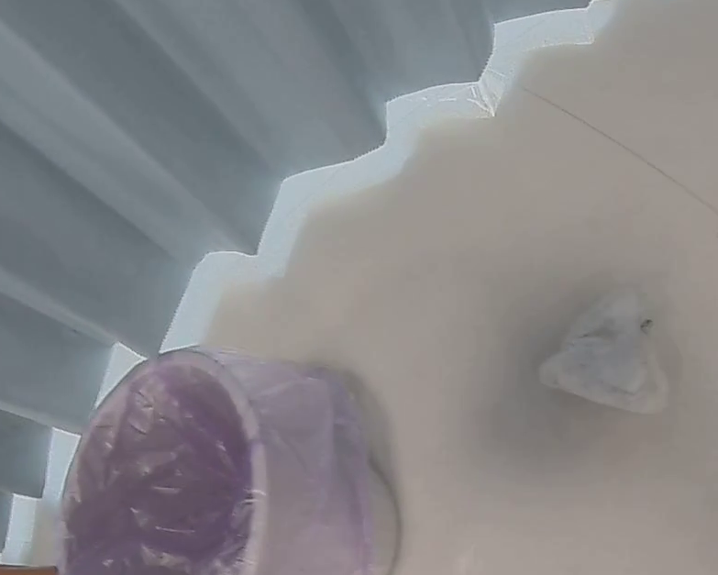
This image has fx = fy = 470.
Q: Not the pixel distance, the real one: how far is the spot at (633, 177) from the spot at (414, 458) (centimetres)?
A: Approximately 40.4 cm.
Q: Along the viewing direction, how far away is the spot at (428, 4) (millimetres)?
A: Approximately 589 mm.
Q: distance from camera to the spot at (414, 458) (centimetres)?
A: Approximately 46.0 cm.
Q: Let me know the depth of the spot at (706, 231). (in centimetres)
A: Approximately 42.7 cm.
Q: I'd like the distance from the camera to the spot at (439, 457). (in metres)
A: Approximately 0.448 m.
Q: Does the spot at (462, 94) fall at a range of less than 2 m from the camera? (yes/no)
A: Yes.
